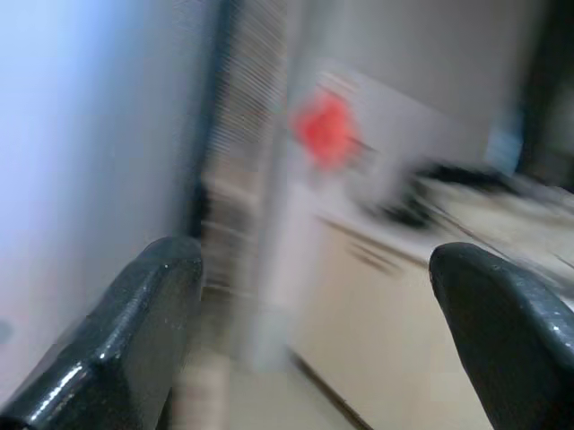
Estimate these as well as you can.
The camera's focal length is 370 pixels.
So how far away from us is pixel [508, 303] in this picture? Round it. Depth: 7 centimeters.
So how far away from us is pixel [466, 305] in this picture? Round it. Depth: 8 centimeters.
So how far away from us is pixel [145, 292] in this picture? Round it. Depth: 7 centimeters.
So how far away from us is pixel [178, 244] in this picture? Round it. Depth: 9 centimeters.
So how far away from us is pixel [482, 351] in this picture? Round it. Depth: 8 centimeters.
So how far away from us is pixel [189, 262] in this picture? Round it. Depth: 8 centimeters.
